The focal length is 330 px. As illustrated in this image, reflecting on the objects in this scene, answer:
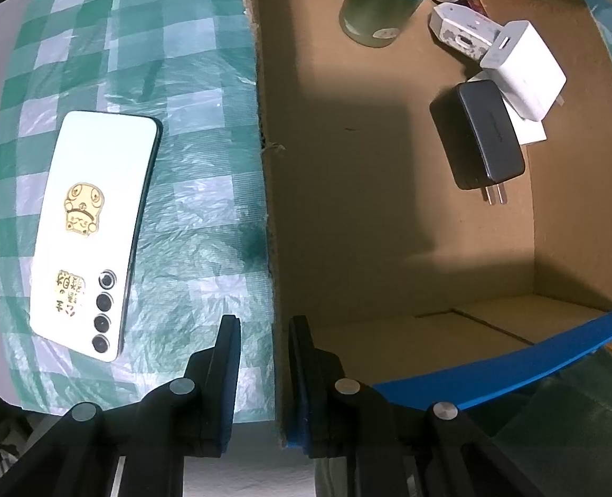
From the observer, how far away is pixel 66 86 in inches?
6.57

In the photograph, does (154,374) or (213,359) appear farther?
(154,374)

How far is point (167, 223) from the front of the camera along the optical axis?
18.6 cm

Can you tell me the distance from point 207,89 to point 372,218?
0.135 metres

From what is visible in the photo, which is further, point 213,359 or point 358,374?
point 358,374

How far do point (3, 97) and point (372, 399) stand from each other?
1.045 ft

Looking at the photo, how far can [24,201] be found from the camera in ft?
0.547

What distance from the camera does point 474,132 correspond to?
0.572ft

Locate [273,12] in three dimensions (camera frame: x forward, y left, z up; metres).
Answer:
(0.187, 0.017, 0.169)

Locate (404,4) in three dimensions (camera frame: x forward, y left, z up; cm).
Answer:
(14.3, -6.3, 14.0)

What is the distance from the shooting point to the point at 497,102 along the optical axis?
17.5cm

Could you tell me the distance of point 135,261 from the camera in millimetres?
184

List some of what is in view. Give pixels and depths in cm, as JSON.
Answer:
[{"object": "white phone", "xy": [96, 228], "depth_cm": 17.3}, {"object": "green checked tablecloth", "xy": [183, 59], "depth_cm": 18.1}, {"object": "black charger", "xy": [477, 133], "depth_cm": 17.4}]

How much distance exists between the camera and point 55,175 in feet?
0.541

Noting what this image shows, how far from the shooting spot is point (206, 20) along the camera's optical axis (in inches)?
7.12

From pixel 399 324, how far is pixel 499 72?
174 mm

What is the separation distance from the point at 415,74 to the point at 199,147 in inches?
6.47
